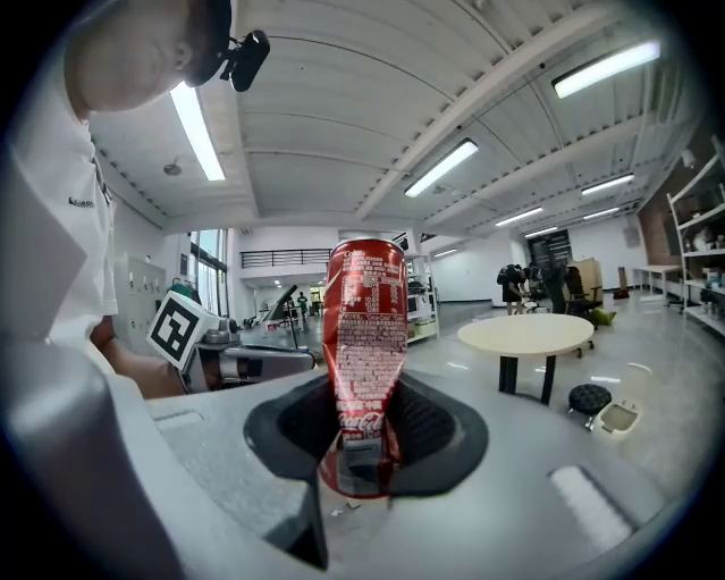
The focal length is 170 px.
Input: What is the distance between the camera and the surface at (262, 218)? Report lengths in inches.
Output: roughly 102.1 inches
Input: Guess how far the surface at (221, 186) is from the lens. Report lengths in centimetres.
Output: roughly 177.4 centimetres
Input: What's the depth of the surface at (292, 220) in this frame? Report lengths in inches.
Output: roughly 110.6 inches
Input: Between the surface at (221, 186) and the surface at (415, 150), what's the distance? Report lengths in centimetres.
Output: roughly 257.9 centimetres
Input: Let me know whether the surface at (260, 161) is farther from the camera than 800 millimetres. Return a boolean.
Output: true
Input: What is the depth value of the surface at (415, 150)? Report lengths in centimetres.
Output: roughly 157.4 centimetres
